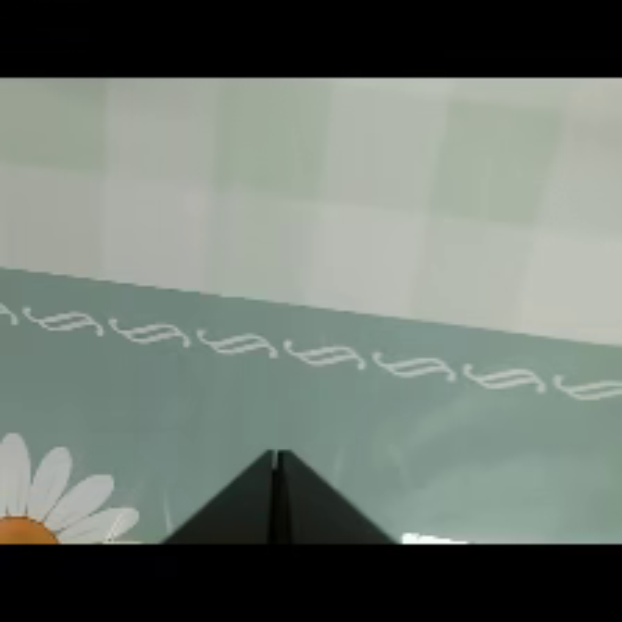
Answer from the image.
### Report the depth value at the spot at pixel (392, 492). (in meters) Tell me briefly.
Approximately 0.287 m.

### What's the z-distance of the spot at pixel (392, 323) from the camera? (in meters) Tell me briefly.
Looks like 0.261 m.

### how far away is the spot at pixel (262, 515) from the camera in this shot
(in meters) Tell me briefly.
The spot at pixel (262, 515) sits about 0.146 m away.

### Tell me the distance from the camera to the spot at pixel (304, 520). (in meters) Tell me briefly.
It's roughly 0.143 m from the lens.

### Compare the spot at pixel (498, 154) with the spot at pixel (501, 434): which one is closer to the camera? Tell me briefly.
It's the spot at pixel (498, 154).

### What depth would a depth sensor at the camera report for the spot at pixel (570, 492)? (in meters) Tell me briefly.
Looks like 0.281 m.

### Between the spot at pixel (392, 323) and the spot at pixel (570, 492), what's the distance? (in meters) Tell me briefly.
Looks like 0.113 m.

